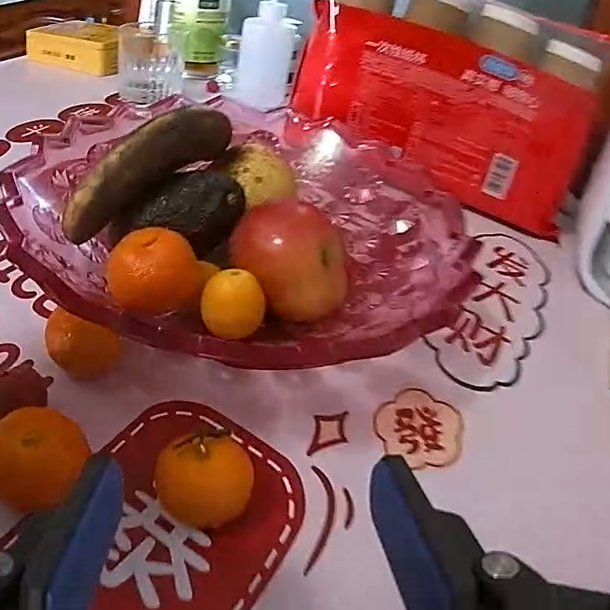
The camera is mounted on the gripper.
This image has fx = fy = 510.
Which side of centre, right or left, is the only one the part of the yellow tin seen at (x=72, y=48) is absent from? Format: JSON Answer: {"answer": "right"}
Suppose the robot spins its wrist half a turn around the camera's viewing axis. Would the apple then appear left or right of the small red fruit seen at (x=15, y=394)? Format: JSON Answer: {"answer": "left"}
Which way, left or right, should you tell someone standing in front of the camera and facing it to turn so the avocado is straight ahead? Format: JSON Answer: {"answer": "right"}
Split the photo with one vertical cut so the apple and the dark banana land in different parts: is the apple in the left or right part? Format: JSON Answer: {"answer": "right"}
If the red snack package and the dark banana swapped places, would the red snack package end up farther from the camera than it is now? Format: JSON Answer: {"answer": "no"}
